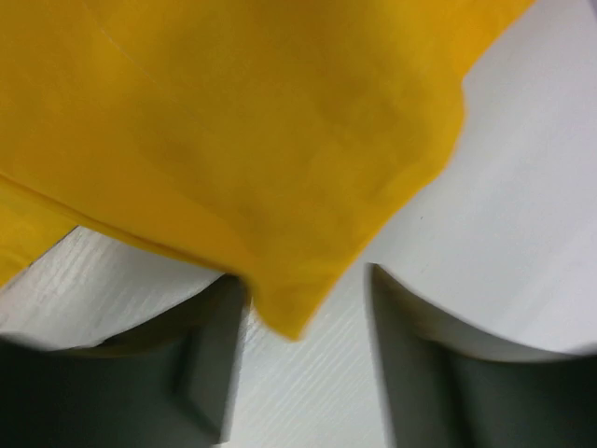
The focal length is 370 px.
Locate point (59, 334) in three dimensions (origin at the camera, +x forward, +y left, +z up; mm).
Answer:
(135, 92, -41)

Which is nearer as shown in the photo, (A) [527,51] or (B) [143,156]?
(B) [143,156]

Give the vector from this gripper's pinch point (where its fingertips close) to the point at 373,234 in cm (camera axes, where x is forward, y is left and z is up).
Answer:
(0.9, -3.0, 1.5)

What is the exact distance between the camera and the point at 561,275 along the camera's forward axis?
0.211m

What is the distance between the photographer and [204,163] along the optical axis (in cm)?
12.6

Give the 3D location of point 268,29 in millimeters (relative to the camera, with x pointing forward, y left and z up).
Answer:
(119, 12, 64)

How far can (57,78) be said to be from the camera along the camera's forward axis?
10.7 cm

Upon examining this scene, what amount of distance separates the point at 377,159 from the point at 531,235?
0.110 metres

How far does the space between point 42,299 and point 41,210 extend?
0.035m

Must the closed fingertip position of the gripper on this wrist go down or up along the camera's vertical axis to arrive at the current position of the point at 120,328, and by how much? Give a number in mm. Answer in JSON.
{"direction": "down", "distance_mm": 21}

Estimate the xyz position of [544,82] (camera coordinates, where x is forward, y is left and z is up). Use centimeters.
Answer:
(16.3, -10.9, 6.4)

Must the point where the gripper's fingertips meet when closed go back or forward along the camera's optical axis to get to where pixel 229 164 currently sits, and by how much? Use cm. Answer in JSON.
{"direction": "back", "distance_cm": 2.1}

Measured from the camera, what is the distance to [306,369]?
17.6 centimetres

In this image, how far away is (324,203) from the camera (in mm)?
142

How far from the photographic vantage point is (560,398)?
1.20 inches

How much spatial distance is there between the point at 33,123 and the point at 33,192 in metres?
0.021

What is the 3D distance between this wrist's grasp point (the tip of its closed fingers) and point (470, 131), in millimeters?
96

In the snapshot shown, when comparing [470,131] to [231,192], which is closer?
[231,192]

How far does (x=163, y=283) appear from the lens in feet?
0.459

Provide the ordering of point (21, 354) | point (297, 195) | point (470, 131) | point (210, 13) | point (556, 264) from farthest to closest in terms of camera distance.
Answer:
point (556, 264), point (470, 131), point (297, 195), point (210, 13), point (21, 354)

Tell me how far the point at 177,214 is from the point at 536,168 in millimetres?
169

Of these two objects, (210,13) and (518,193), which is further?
(518,193)

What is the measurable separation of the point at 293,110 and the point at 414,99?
0.047 m

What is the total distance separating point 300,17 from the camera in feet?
0.396

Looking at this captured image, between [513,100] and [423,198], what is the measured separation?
0.059 meters

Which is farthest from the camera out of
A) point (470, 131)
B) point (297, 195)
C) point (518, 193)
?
point (518, 193)

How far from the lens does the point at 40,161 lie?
0.362 ft
